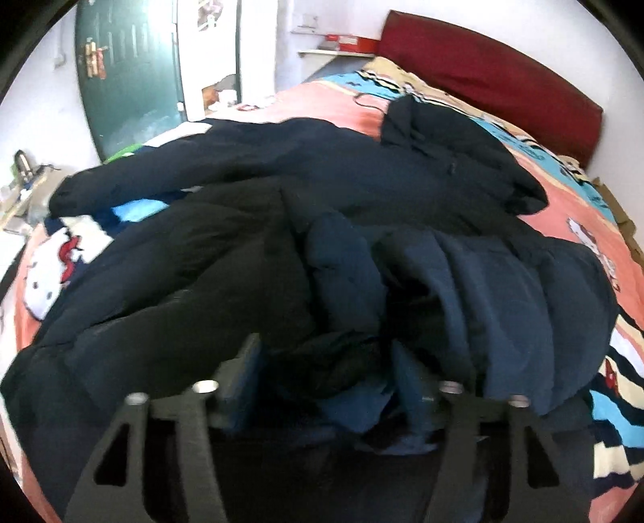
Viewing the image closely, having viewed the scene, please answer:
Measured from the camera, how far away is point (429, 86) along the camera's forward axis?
1026 millimetres

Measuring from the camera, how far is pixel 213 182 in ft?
0.866

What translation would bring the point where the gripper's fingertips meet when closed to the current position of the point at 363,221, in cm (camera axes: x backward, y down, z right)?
(-11.6, -9.0, 3.5)

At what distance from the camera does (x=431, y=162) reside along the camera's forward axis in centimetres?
31.6

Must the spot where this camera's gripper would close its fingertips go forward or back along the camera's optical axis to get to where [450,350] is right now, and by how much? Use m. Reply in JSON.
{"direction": "back", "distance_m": 0.032}

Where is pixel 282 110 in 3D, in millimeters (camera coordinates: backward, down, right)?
(-532, -425, -116)

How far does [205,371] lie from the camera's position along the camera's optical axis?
11.3 cm

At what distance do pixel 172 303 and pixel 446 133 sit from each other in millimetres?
509

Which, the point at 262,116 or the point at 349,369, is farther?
the point at 262,116

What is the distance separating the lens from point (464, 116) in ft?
1.327

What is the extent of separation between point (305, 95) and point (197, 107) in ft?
5.241

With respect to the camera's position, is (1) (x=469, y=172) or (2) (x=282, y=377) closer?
(2) (x=282, y=377)

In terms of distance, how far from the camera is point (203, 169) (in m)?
0.262

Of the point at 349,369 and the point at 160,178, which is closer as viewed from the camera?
the point at 349,369

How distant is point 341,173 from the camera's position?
283 mm

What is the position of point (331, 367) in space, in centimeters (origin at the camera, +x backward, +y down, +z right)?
(-10.7, 4.2, 0.2)

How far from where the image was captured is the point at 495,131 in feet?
2.465

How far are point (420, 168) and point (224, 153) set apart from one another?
26.8 centimetres

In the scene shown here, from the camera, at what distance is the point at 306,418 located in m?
0.103

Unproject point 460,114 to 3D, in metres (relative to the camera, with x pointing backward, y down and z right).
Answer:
(-0.404, -0.351, 0.292)

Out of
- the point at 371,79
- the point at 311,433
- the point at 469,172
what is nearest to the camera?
the point at 311,433

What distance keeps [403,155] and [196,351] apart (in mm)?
349

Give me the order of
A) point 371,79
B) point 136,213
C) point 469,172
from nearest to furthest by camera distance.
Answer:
1. point 136,213
2. point 469,172
3. point 371,79

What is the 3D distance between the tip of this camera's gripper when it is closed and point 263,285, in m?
0.059

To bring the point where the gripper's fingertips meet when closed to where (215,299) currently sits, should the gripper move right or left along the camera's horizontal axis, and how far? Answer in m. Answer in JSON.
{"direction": "left", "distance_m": 0.072}

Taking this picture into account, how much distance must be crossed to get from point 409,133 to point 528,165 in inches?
25.05

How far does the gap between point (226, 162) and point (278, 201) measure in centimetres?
10.4
